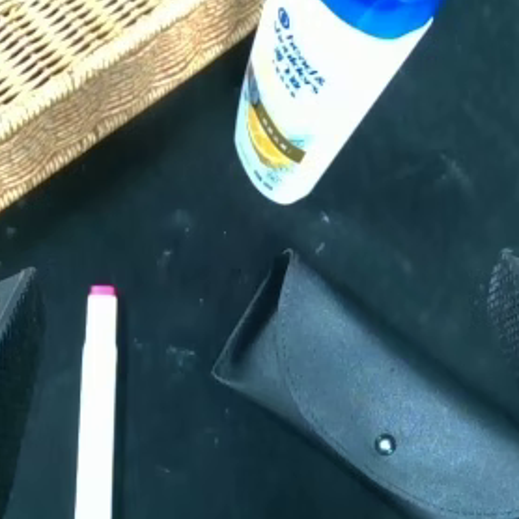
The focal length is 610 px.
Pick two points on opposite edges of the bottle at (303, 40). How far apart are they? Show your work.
Actual size ≈ 5.3 cm
Edge pixels: (263, 11), (378, 94)
Size in the image = √((378 - 263)² + (94 - 11)²) = 142 px
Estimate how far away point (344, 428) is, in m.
0.271
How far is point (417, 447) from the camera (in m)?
0.270
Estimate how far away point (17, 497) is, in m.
0.280
